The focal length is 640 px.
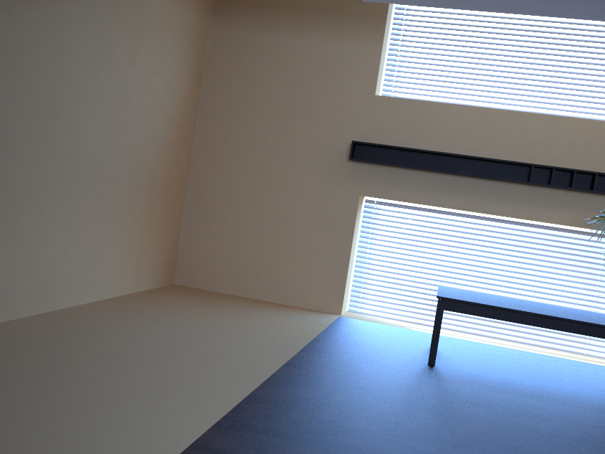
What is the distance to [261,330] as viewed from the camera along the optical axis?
585 centimetres

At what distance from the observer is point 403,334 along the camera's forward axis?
21.9 feet

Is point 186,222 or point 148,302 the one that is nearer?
point 148,302

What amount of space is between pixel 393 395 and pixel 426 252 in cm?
328

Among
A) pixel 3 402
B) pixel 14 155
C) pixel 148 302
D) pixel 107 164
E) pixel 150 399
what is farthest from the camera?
pixel 148 302

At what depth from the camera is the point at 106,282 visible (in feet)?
20.3

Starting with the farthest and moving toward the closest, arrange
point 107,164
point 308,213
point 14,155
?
point 308,213, point 107,164, point 14,155

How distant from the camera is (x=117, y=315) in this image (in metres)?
5.56

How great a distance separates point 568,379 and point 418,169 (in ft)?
8.68

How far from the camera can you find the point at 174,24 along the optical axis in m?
6.76

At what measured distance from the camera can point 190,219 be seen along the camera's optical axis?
7713 millimetres

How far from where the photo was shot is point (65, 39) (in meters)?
5.02

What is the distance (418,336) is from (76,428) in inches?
169

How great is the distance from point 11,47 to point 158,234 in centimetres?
303

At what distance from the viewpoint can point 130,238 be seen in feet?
21.4

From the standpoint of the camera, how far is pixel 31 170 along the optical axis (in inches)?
191

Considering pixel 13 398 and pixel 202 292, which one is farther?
pixel 202 292

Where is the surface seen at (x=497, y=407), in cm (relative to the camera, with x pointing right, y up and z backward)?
(137, -127, -443)

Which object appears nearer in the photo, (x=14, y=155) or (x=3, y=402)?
(x=3, y=402)

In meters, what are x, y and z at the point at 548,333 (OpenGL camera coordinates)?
(2.78, -1.21, -7.15)

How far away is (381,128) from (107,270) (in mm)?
3338

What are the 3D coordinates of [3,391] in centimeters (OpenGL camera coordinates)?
(-158, -87, -337)

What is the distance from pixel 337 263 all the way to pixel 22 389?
14.2 ft
